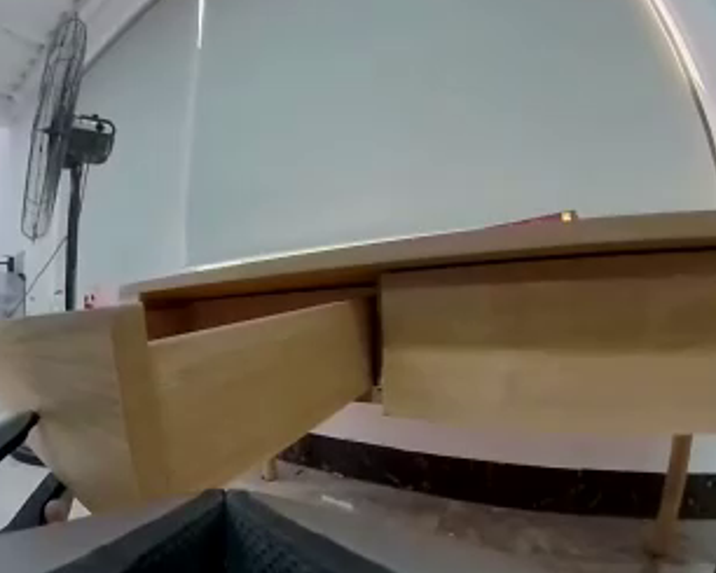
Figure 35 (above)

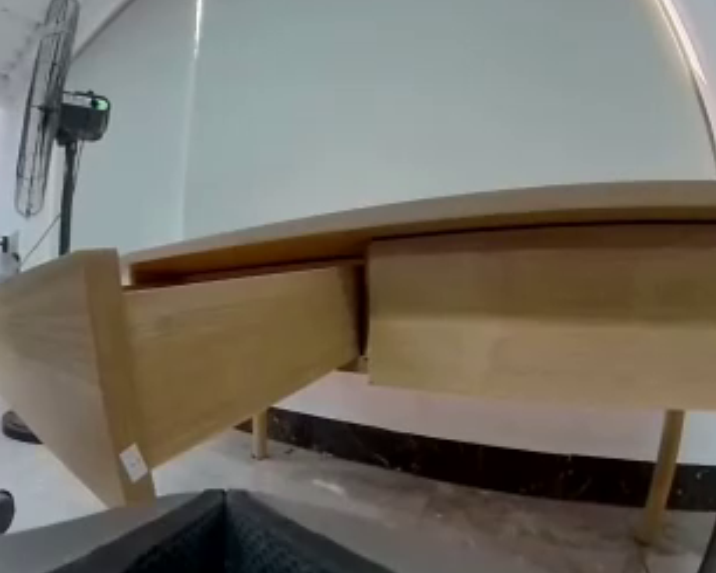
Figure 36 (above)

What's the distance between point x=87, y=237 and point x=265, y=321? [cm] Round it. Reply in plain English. In the real scene, point x=87, y=237 and point x=265, y=321 are separated by 220 centimeters, point to point.
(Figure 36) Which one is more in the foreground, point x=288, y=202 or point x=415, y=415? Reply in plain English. Out of point x=288, y=202 and point x=415, y=415, closest to the camera is point x=415, y=415.
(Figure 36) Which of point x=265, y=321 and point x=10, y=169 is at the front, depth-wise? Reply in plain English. Comparing point x=265, y=321 and point x=10, y=169, the smaller distance from the camera belongs to point x=265, y=321.
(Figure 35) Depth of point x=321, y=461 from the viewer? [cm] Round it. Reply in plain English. Point x=321, y=461 has a depth from the camera of 85 centimeters.
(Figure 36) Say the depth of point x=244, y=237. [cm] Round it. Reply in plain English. Seen from the camera, point x=244, y=237 lies at a depth of 31 centimeters.
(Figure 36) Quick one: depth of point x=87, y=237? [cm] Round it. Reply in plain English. The camera sees point x=87, y=237 at a depth of 171 centimeters.
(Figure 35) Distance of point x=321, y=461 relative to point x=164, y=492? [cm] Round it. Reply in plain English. The straight-line distance between point x=164, y=492 and point x=321, y=461 is 82 centimeters.
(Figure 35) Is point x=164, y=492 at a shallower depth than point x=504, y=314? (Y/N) Y
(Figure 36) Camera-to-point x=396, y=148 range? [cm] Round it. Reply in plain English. Along the camera's viewing axis, point x=396, y=148 is 106 centimeters out.
